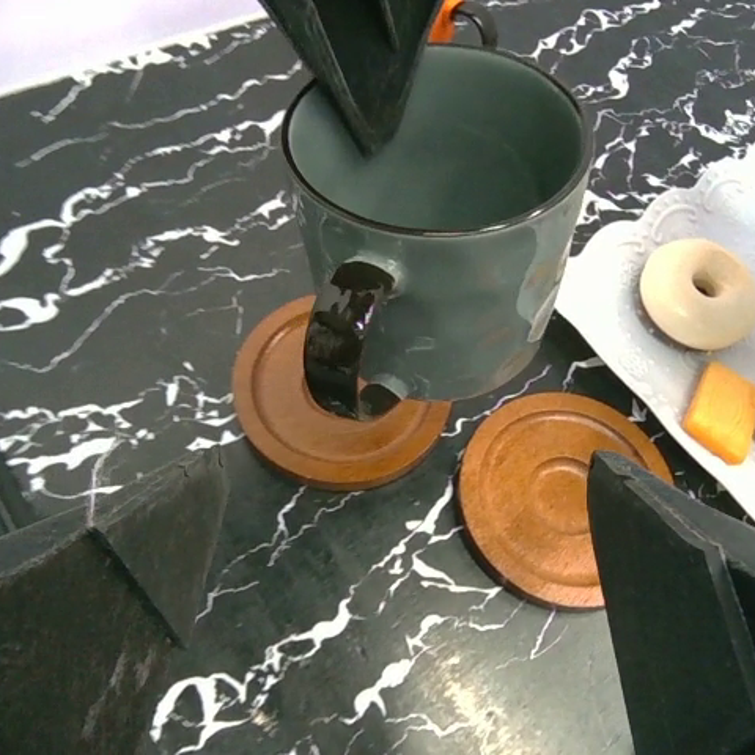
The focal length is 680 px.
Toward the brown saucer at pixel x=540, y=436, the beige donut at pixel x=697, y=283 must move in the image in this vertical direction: down.
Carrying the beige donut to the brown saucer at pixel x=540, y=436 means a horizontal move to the left in the frame.
